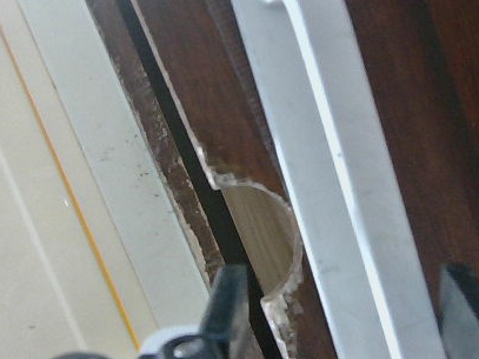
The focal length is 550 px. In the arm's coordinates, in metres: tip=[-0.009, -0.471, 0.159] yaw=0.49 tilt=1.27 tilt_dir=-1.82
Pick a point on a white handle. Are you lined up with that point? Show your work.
White handle: pixel (287, 1)
Spot straight below the gripper: (368, 269)
Gap right in the picture: about -0.059 m
Gap up in the picture: about 0.052 m
Picture right, in the arm's axes = (cos(yaw), sin(yaw)) = (cos(0.49), sin(0.49)) = (0.882, 0.471)
Picture up, in the arm's axes = (-sin(yaw), cos(yaw)) = (-0.471, 0.882)
Move = gap right * picture right + gap up * picture up = -0.059 * (0.882, 0.471) + 0.052 * (-0.471, 0.882) = (-0.077, 0.018) m
New position = tip + move = (-0.009, -0.471) + (-0.077, 0.018) = (-0.086, -0.453) m
Distance to move = sqrt((-0.077)^2 + 0.018^2) = 0.079 m
Lined up (within 0.02 m)? 0.079 >= 0.02, so no
